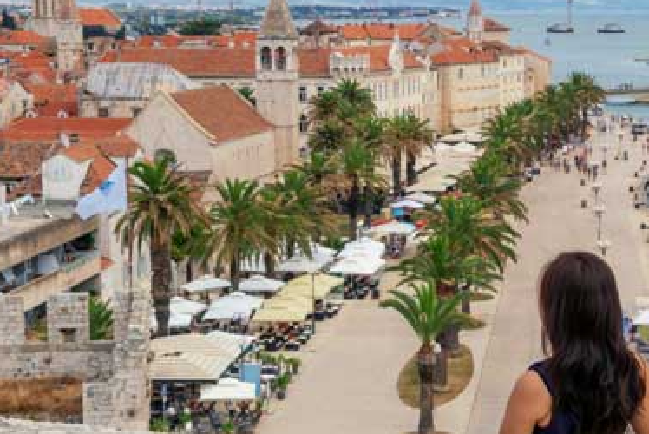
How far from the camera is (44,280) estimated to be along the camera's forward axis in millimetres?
30431

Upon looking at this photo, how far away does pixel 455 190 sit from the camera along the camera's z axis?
61046 millimetres

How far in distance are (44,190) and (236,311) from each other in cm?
609

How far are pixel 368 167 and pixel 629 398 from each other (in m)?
49.2

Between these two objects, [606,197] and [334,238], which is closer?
[334,238]

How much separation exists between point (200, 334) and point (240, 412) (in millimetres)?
4954

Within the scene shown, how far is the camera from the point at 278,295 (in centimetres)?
3941

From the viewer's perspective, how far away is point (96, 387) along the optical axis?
1869 cm

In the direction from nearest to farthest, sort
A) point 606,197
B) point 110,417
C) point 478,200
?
point 110,417 → point 478,200 → point 606,197

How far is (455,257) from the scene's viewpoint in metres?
34.9

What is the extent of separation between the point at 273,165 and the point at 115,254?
38.3 metres

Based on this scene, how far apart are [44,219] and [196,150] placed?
1210 inches

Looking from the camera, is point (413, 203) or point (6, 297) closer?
point (6, 297)

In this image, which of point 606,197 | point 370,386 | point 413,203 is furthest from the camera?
point 606,197

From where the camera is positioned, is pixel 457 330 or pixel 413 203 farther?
pixel 413 203

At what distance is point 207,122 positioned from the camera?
2572 inches

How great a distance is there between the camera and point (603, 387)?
13.2 ft

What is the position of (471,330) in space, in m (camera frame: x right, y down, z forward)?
(4.42, 3.44, 39.69)

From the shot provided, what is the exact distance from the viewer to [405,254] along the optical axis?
51.9 meters

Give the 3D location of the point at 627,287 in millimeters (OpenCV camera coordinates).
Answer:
(11285, 2628, 48525)

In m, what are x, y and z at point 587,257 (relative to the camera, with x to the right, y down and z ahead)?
(0.83, 0.13, 4.11)

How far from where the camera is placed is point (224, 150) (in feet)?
212

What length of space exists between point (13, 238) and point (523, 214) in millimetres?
25329
